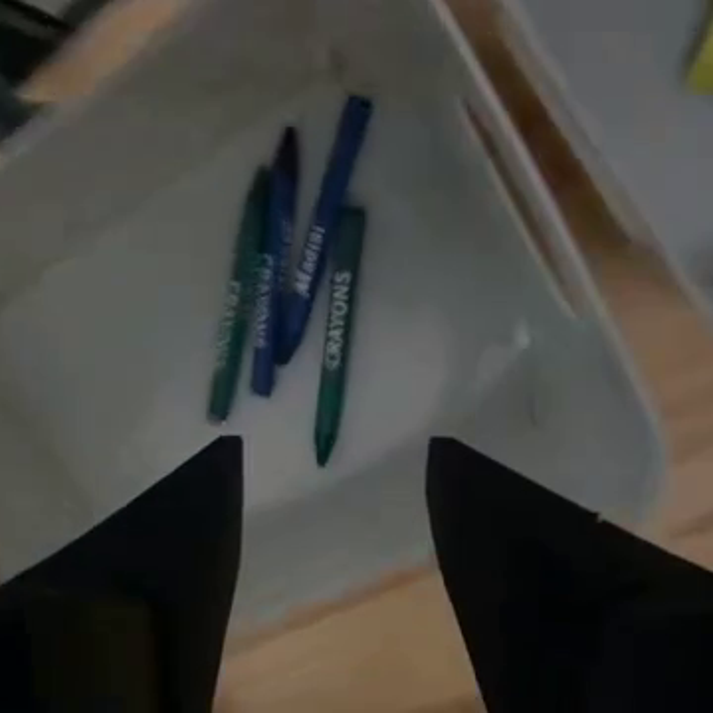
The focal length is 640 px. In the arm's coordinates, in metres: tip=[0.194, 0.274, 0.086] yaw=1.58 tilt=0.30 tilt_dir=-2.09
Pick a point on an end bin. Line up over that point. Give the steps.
End bin: pixel (90, 339)
Where the gripper would land: (403, 360)
Offset right in the image ≈ -0.109 m
Offset up in the image ≈ 0.004 m
Image right, in the arm's axes = (cos(yaw), sin(yaw)) = (cos(1.58), sin(1.58)) = (-0.009, 1.000)
Image up, in the arm's axes = (-sin(yaw), cos(yaw)) = (-1.000, -0.009)
Move = offset right × image right + offset up × image up = -0.109 × (-0.009, 1.000) + 0.004 × (-1.000, -0.009) = (-0.003, -0.109) m
Goal = tip + move = (0.194, 0.274) + (-0.003, -0.109) = (0.191, 0.165) m
Distance to move = √((-0.003)² + (-0.109)²) = 0.109 m
Already lined up (within 0.02 m)? 0.109 ≥ 0.02, so no
